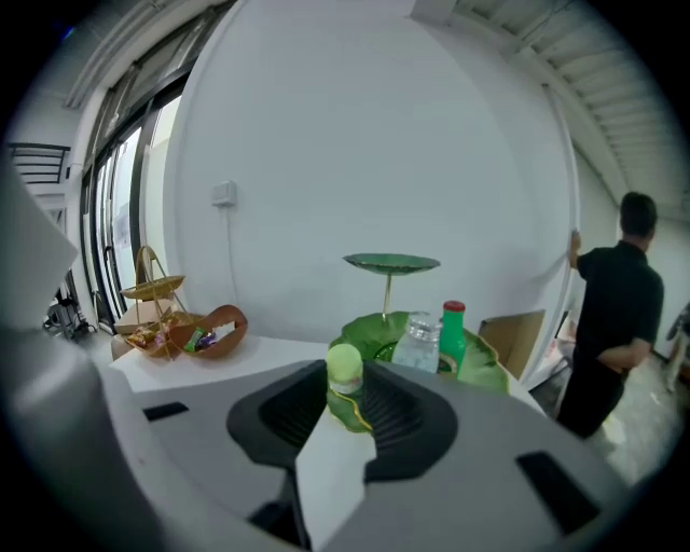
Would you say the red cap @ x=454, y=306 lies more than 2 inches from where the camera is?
yes
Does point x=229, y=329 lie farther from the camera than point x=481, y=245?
no
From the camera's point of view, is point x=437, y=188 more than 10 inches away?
yes
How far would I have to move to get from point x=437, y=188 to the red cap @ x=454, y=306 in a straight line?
around 21.2 inches
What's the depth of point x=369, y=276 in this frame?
around 21.9 inches
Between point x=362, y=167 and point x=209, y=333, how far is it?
around 28.3 inches
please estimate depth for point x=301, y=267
around 21.6 inches
